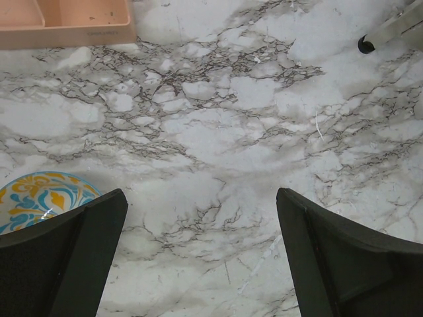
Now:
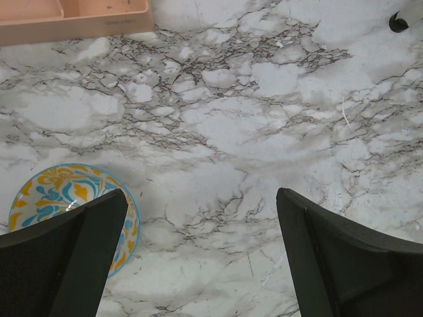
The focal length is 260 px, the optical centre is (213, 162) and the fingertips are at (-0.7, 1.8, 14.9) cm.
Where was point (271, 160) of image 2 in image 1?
[249, 170]
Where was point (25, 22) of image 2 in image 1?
[4, 29]
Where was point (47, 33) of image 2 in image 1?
[28, 41]
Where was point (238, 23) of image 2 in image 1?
[218, 38]
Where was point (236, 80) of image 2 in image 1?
[215, 93]
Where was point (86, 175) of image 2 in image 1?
[64, 183]
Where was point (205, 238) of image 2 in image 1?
[183, 246]
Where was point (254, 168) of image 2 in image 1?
[232, 178]
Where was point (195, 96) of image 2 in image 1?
[176, 107]
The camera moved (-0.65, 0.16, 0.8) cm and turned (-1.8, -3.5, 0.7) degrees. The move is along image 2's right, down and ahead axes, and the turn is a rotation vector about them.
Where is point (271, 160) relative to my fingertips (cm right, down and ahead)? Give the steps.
Match in image 1: (249, 170)
Lens distortion: small
Without the rotation = (249, 170) rotated by (1.8, 3.5, -0.7) degrees = (265, 161)
Shift in x = 265 - 271 = -6 px, too small to triangulate
Depth: about 31.2 cm
Right of the camera = (x - centre x) * depth / focal length = (271 - 213) * 31.2 / 260 = 7.0 cm
Down from the camera = (y - centre y) * depth / focal length = (160 - 162) * 31.2 / 260 = -0.2 cm
Offset = (right, down, depth) - fingertips = (7.0, -0.2, 31.2) - (-0.7, 1.8, 14.9) = (7.7, -2.0, 16.3) cm
Would closing now pinch that exact spot? no
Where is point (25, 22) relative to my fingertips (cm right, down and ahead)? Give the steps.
Match in image 1: (4, 29)
Lens distortion: small
Without the rotation = (4, 29) rotated by (1.8, 3.5, -0.7) degrees = (24, 27)
Shift in y = 27 - 22 = 5 px, too small to triangulate
Depth: about 24.8 cm
Right of the camera: about -18.2 cm
Down from the camera: about -13.5 cm
Offset = (right, down, depth) - fingertips = (-18.2, -13.5, 24.8) - (-0.7, 1.8, 14.9) = (-17.5, -15.3, 9.9) cm
Would closing now pinch that exact spot? no
